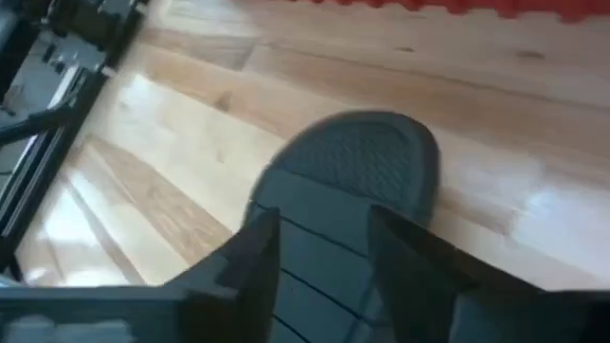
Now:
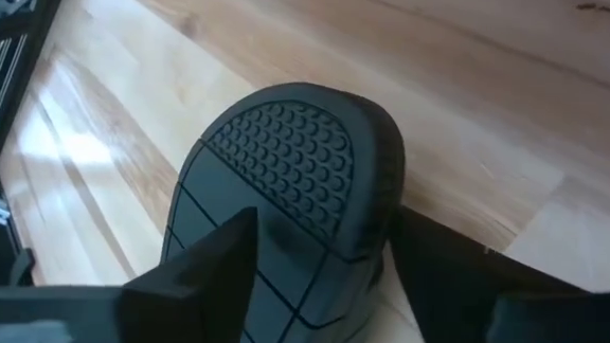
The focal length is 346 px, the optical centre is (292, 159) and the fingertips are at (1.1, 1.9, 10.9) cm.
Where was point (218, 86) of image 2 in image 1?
[254, 144]
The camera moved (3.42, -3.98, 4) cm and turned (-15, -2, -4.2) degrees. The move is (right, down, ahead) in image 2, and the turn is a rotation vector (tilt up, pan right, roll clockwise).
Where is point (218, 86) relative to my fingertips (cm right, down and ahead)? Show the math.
In image 1: (254, 144)
Lens distortion: small
Without the rotation = (254, 144) rotated by (15, 2, 4.2) degrees = (269, 48)
Shift in x = 269 - 218 = 51 px
Pixels from centre = 269 - 292 = -23 px
Depth = (focal length × move right - pixels from centre × move ahead) / shift = (346 × 3.42 - (-23) × 4) / 51 = (1183.32 - (-92)) / 51 = 1275.32 / 51 = 25.0 cm
Right of the camera = (x - centre x) × depth / focal length = (218 - 292) × 25.0 / 346 = -5.3 cm
Down from the camera = (y - centre y) × depth / focal length = (86 - 159) × 25.0 / 346 = -5.3 cm
From the fingertips = (right, down, depth) - fingertips = (-5.3, -5.3, 25.0) - (1.1, 1.9, 10.9) = (-6.4, -7.2, 14.1) cm
Between the fingers? no
